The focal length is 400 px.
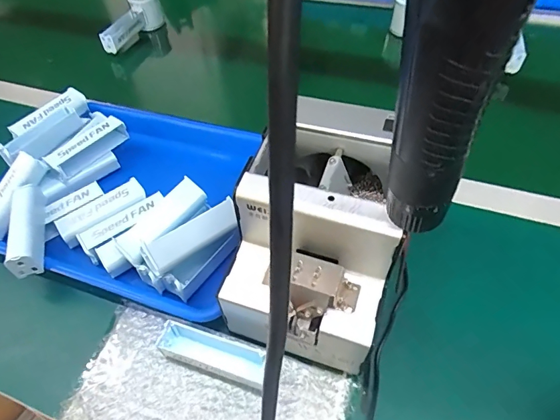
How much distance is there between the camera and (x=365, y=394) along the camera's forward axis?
0.348 metres

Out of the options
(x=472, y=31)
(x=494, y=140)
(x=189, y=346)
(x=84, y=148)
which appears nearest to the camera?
(x=472, y=31)

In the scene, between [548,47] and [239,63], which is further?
[239,63]

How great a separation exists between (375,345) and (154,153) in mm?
396

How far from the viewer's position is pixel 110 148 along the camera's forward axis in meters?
0.498

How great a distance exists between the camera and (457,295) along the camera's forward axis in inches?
16.26

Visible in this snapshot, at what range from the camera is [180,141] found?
57.6cm

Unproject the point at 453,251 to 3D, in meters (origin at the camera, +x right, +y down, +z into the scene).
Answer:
(0.177, 0.042, 0.428)

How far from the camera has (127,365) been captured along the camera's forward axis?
0.363 m

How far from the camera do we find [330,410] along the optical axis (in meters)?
0.340

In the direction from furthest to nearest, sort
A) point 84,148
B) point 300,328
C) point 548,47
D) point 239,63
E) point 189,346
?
point 239,63, point 548,47, point 84,148, point 189,346, point 300,328

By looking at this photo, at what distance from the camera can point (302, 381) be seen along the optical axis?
13.95 inches

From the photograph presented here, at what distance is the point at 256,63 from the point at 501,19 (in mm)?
973

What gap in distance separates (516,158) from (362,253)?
0.505m

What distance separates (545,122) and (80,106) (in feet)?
2.258

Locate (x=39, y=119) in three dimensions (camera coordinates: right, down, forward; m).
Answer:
(-0.318, -0.120, 0.511)

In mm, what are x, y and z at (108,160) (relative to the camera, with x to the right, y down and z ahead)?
(-219, -63, 499)

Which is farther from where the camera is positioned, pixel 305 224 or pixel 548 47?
pixel 548 47

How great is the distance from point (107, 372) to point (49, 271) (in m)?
0.123

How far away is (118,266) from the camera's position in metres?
0.405

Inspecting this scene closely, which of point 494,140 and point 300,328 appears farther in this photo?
point 494,140

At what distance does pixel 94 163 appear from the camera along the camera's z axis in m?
0.488

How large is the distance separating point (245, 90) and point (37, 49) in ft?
1.731
